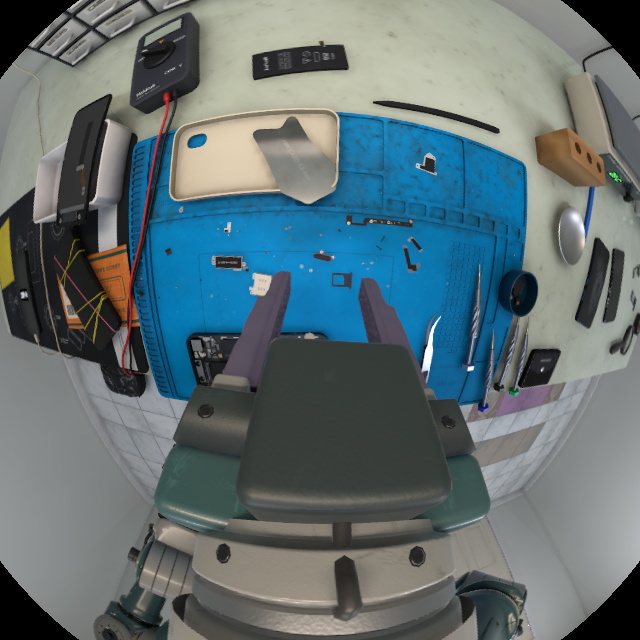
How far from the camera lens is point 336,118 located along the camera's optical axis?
0.156 m

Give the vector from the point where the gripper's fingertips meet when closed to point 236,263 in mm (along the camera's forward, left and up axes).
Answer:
(39, 79, 27)

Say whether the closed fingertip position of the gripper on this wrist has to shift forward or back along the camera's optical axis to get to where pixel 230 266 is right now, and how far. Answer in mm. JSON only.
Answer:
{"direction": "forward", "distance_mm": 40}

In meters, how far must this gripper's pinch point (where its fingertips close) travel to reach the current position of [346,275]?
0.052

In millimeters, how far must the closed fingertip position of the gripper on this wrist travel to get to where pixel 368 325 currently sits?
49

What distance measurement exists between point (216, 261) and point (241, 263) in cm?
2.5

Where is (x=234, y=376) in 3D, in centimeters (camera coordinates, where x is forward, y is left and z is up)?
(7.7, 2.9, -1.9)

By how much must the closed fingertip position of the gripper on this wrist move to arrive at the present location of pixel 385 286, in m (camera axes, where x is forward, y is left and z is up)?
(0.050, -0.057, 0.007)

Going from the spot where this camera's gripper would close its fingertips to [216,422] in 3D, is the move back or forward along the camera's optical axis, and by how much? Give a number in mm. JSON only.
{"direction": "back", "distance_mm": 113}

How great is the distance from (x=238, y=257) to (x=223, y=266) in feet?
0.056

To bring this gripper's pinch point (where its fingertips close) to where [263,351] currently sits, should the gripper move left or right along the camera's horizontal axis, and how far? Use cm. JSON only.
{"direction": "left", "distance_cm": 2.6}

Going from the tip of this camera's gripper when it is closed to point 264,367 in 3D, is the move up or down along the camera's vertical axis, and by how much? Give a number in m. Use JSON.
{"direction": "down", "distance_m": 0.033}

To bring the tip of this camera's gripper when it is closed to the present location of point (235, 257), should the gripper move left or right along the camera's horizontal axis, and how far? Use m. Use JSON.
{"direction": "left", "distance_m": 0.080}

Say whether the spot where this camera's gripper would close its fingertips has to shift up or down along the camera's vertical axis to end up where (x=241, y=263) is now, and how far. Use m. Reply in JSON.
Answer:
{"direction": "up", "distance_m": 0.027}

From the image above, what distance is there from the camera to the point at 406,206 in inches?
7.46

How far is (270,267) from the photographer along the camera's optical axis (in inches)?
8.30

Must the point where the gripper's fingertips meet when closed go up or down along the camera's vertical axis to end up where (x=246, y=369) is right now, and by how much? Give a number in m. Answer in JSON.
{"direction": "down", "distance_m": 0.042}

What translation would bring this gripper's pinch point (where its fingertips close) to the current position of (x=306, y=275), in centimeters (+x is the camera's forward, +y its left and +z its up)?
(4.7, 1.6, 1.6)

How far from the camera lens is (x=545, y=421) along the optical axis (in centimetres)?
136.5
